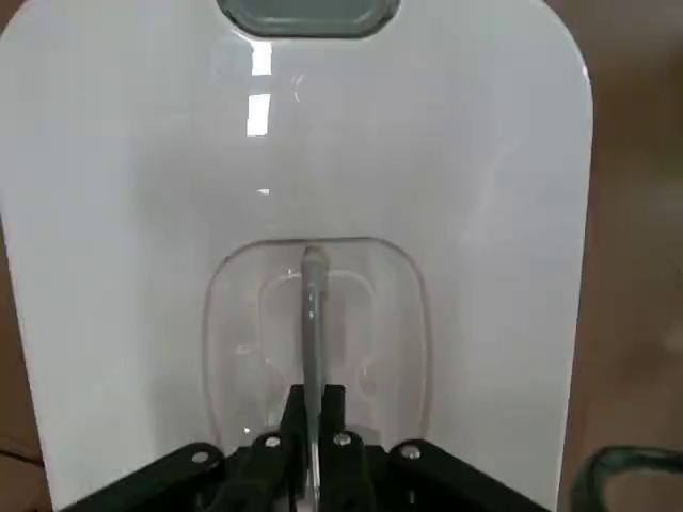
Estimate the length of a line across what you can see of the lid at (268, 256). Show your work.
Actual size: about 22.0 cm
Edge pixels: (9, 256), (582, 256)
Size in the image = 582 - 9 = 573 px
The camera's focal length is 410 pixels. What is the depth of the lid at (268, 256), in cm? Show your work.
Depth = focal length * actual size / size in the image = 410 * 22.0 / 573 = 15.7 cm
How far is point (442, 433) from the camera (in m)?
0.180
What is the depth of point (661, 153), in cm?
50.4
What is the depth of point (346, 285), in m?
0.165
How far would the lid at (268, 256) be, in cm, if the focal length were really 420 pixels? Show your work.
Depth = focal length * actual size / size in the image = 420 * 22.0 / 573 = 16.1 cm
